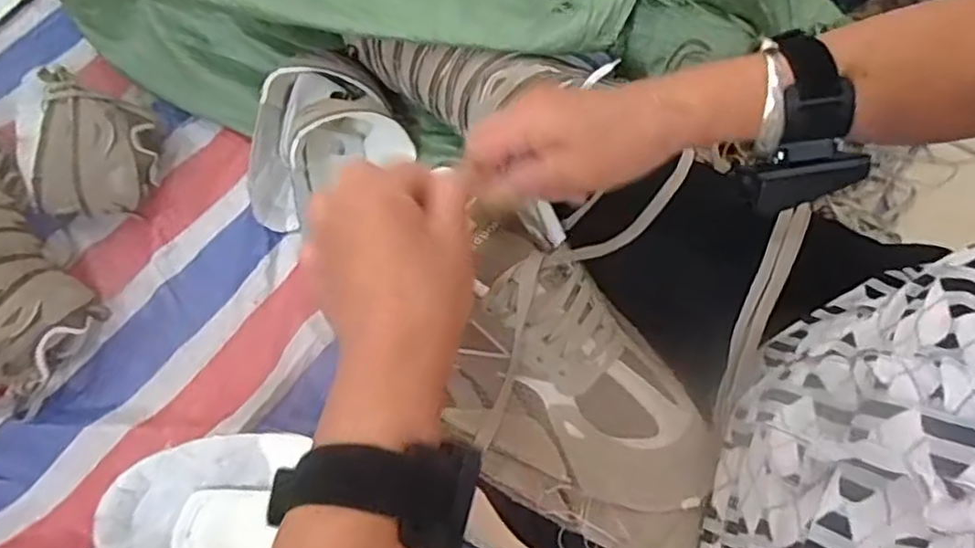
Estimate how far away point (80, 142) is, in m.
0.766
